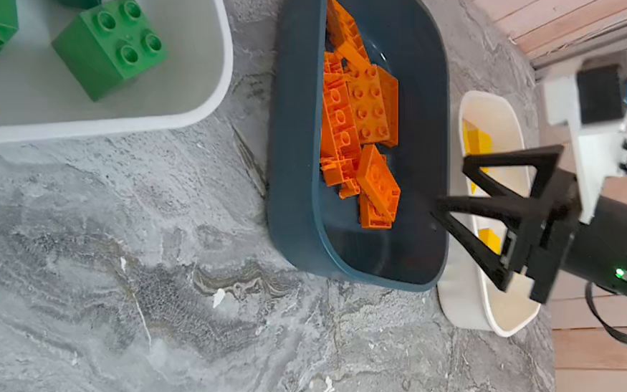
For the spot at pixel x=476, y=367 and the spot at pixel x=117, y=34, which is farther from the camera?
the spot at pixel x=476, y=367
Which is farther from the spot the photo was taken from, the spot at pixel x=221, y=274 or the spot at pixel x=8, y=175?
the spot at pixel x=221, y=274
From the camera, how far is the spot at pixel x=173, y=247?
31.6 cm
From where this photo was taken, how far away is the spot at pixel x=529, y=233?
29.4 cm
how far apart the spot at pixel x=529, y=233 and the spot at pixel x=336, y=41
21.4 cm
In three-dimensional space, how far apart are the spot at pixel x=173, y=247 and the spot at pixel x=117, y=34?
11.3 cm
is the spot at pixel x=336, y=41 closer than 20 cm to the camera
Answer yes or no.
no
